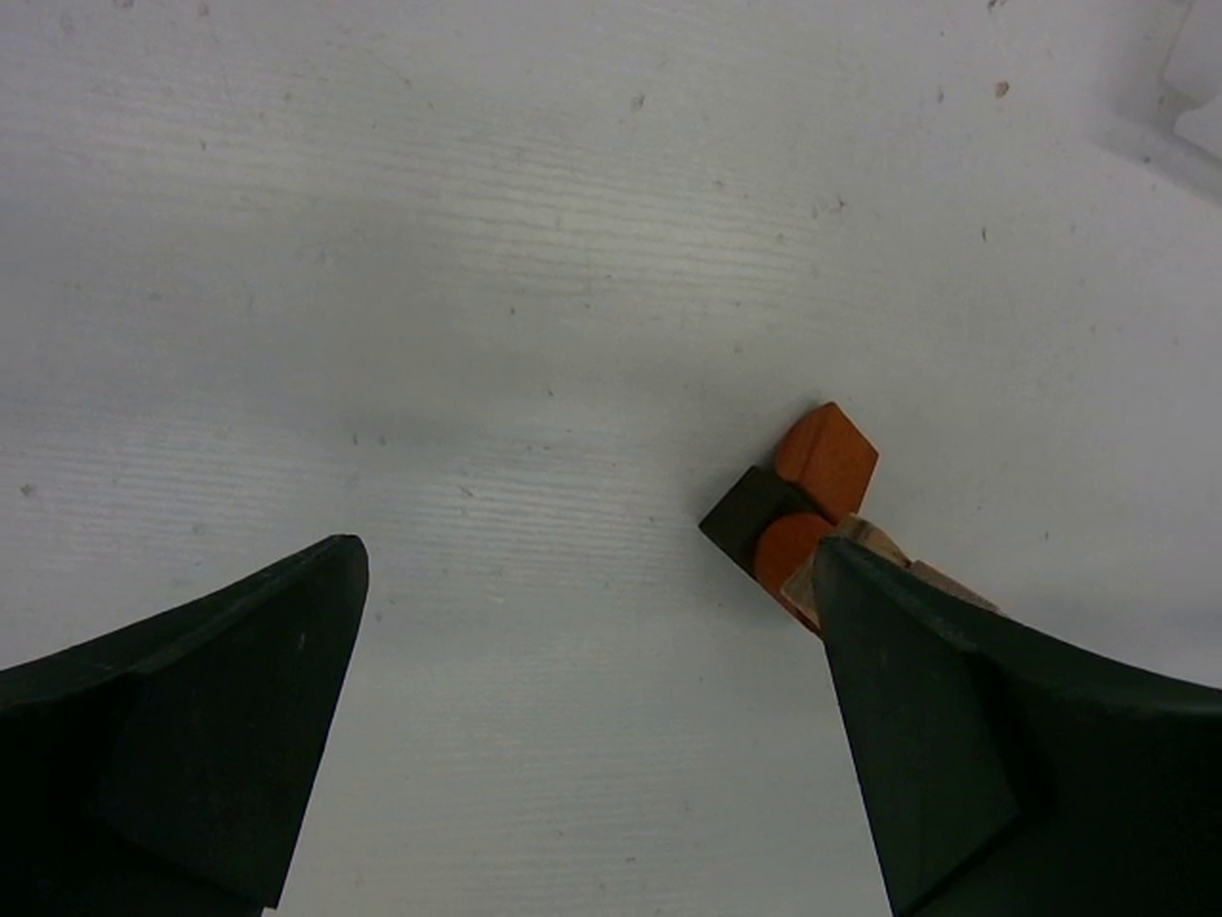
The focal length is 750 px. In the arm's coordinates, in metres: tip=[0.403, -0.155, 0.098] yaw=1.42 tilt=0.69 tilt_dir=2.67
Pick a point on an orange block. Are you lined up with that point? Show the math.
Orange block: pixel (823, 459)
Spot straight below the gripper: (517, 483)
Offset right in the image ~ 0.099 m
Offset up in the image ~ 0.007 m
Image right, in the arm's axes = (cos(yaw), sin(yaw)) = (cos(1.42), sin(1.42)) = (0.150, 0.989)
Image up, in the arm's axes = (-sin(yaw), cos(yaw)) = (-0.989, 0.150)
Move = offset right * image right + offset up * image up = 0.099 * (0.150, 0.989) + 0.007 * (-0.989, 0.150) = (0.008, 0.099) m
Goal = tip + move = (0.403, -0.155) + (0.008, 0.099) = (0.411, -0.056) m
Length of the move = sqrt(0.008**2 + 0.099**2) = 0.099 m
Lined up (within 0.02 m)? 0.099 >= 0.02, so no
